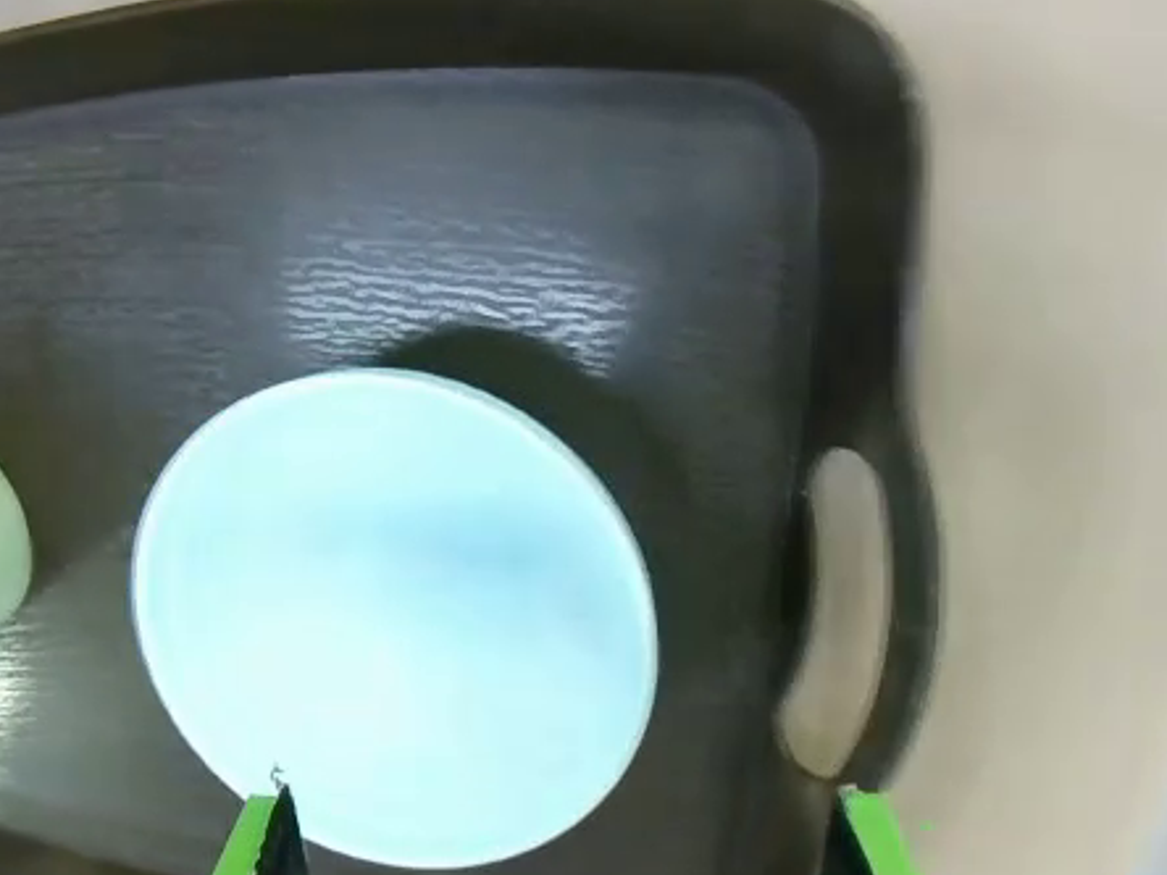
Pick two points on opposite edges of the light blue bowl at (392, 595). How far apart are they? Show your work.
Real span ≈ 11.2 cm
Edges: (166, 471), (629, 758)
Apparent span = √((629 - 166)² + (758 - 471)²) = 545 px
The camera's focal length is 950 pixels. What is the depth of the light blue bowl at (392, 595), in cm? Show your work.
Distance from the camera = focal length · real span / apparent span = 950 · 11.2 / 545 = 19.5 cm
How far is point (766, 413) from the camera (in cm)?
22.2
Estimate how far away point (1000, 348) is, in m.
0.209
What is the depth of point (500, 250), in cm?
21.6
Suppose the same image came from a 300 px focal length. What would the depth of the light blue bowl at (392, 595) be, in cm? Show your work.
Distance from the camera = focal length · real span / apparent span = 300 · 11.2 / 545 = 6.2 cm
